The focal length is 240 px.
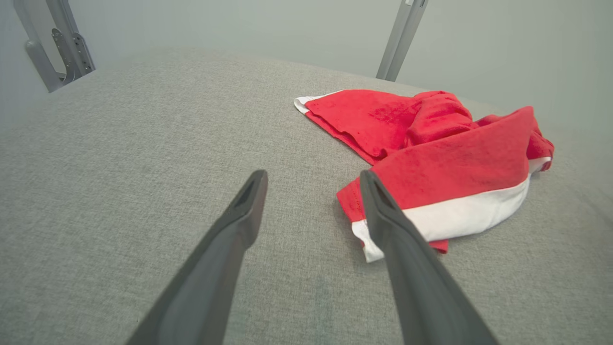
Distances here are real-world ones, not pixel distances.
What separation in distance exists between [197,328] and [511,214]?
25.5cm

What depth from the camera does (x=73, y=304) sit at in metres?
0.13

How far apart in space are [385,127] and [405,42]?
1.811 feet

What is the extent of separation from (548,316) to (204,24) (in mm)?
880

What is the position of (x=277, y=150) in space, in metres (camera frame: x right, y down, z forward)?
(-0.026, -0.014, 0.224)

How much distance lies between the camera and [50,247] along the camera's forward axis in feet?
0.46

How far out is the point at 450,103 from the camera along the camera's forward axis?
0.789ft

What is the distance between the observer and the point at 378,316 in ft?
0.47

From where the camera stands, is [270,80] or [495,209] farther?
[270,80]

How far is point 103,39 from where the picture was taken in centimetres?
72.2

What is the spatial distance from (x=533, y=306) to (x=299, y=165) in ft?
0.67

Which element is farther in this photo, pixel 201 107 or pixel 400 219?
pixel 201 107

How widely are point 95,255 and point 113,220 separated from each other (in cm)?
2.4

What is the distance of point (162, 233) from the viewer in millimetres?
158

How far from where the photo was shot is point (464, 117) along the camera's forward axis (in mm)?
237

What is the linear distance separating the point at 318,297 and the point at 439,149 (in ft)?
0.47

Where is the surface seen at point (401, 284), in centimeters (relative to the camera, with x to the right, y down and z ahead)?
(2.7, 3.4, 6.5)

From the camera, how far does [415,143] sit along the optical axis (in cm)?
22.5

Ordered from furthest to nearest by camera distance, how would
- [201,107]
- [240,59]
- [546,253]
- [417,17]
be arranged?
[417,17], [240,59], [201,107], [546,253]

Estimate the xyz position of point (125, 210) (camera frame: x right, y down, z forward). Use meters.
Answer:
(-0.129, 0.033, 0.164)

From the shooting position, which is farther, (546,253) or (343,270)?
(546,253)

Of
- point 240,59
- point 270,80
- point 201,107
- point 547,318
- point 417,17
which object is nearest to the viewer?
point 547,318

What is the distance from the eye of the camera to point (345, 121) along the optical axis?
10.55 inches
